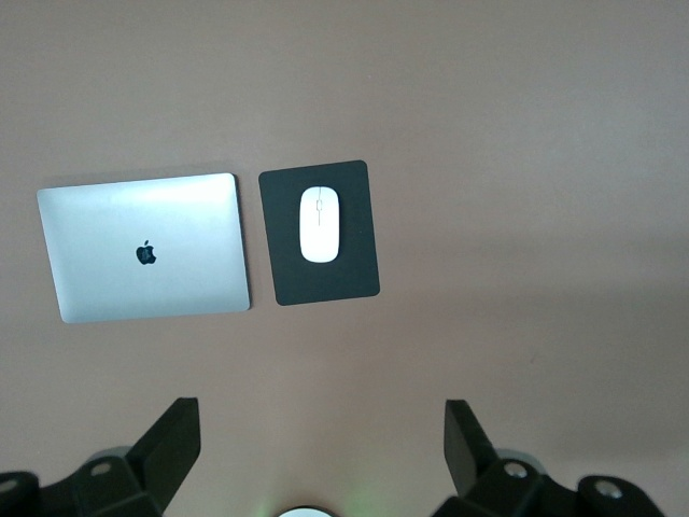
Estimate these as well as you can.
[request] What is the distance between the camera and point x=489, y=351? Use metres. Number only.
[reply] 0.672
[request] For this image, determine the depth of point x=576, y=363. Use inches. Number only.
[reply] 26.6
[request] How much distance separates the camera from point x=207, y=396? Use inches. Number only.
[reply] 27.1
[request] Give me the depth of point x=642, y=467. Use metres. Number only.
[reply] 0.705
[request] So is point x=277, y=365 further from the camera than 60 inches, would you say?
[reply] No.
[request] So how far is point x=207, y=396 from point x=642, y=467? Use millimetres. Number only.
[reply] 745
